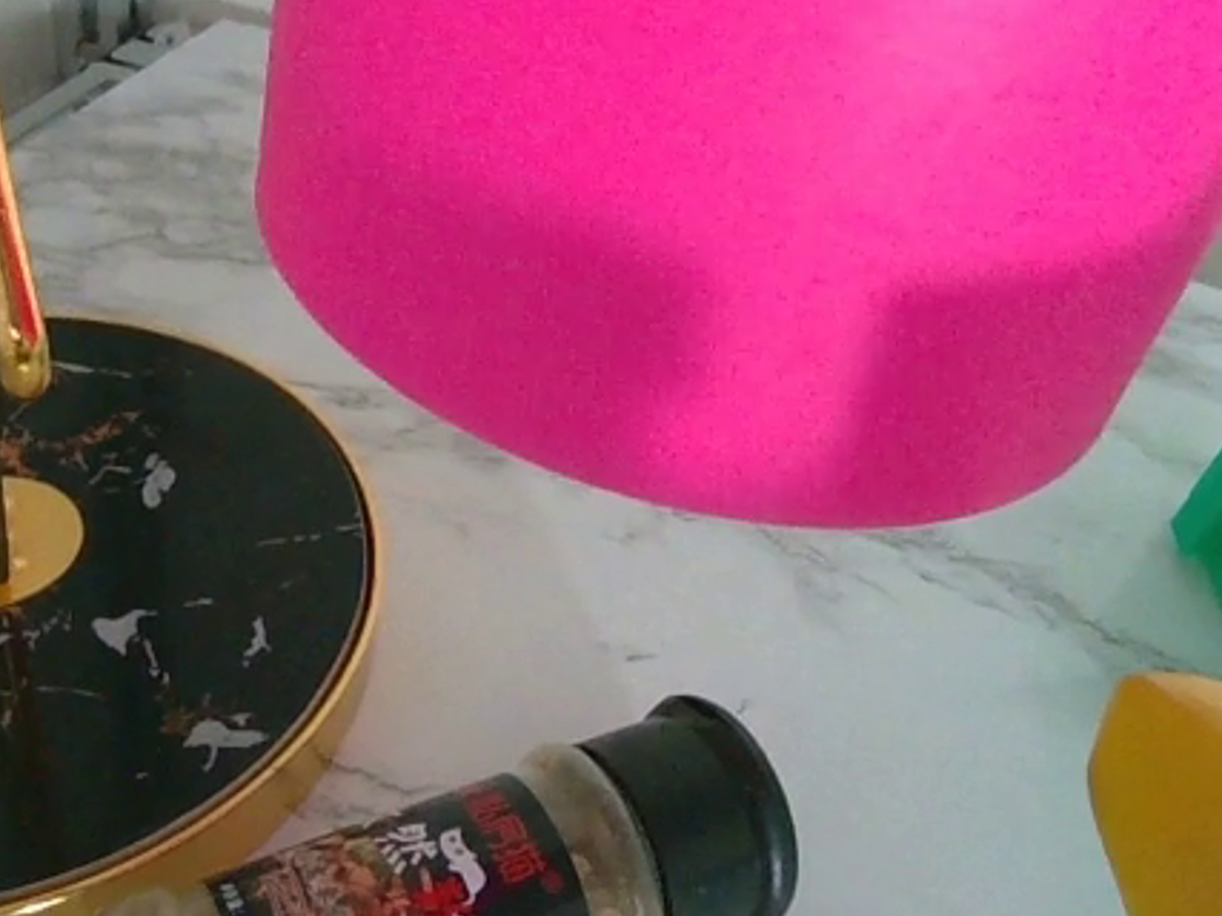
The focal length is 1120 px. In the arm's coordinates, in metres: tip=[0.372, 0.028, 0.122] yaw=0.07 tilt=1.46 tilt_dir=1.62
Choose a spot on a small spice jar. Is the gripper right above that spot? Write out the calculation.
Small spice jar: pixel (470, 900)
Where the gripper would land: (531, 724)
Offset right in the picture ≈ 0.005 m, ignoring height (the point only appears left of the landing spot because of the viewpoint)
Offset up in the picture ≈ 0.026 m, ignoring height (the point only appears below the landing spot because of the viewpoint)
Picture right, in the arm's axes = (cos(yaw), sin(yaw)) = (cos(0.07), sin(0.07)) = (0.998, 0.070)
Picture up, in the arm's axes = (-sin(yaw), cos(yaw)) = (-0.070, 0.998)
Move = offset right · picture right + offset up · picture up = 0.005 · (0.998, 0.070) + 0.026 · (-0.070, 0.998) = (0.003, 0.026) m
New position = tip + move = (0.372, 0.028) + (0.003, 0.026) = (0.375, 0.054) m
Distance to move = √(0.003² + 0.026²) = 0.026 m
Lined up (within 0.02 m)? 0.026 ≥ 0.02, so no
